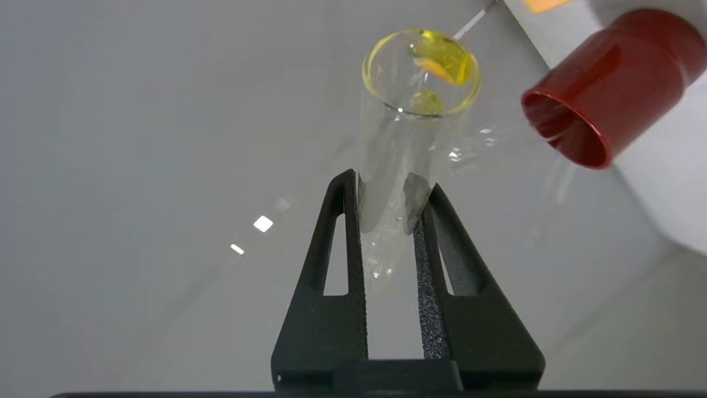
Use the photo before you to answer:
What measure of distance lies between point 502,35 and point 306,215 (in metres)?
0.297

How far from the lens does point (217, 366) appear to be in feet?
1.585

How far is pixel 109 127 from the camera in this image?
0.377 m

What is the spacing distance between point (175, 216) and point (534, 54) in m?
0.446

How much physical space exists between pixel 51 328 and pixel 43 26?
34.6 cm

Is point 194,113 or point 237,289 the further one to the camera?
point 237,289

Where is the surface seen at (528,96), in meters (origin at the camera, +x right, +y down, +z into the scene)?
(0.137, -0.080, 0.282)

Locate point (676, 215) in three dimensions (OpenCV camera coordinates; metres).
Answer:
(0.368, 0.019, 0.412)

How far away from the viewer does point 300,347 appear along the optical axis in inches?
2.79

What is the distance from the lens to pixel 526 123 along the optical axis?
42.4 cm

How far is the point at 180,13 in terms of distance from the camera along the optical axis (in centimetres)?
35.2

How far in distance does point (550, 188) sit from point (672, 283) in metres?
0.260

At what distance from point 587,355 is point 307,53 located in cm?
57.7

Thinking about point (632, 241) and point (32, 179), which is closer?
point (32, 179)

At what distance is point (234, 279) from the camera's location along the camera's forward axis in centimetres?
44.9

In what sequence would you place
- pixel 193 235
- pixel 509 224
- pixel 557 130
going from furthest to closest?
pixel 509 224, pixel 193 235, pixel 557 130

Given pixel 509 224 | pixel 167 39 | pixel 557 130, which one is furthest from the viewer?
pixel 509 224

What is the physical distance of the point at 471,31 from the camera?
0.387 m

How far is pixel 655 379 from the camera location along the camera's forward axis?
575 mm

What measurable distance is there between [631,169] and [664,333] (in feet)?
1.019

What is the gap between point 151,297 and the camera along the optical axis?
1.458ft

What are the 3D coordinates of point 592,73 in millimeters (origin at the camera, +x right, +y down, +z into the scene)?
(162, -85, 244)

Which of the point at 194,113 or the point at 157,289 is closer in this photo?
the point at 194,113
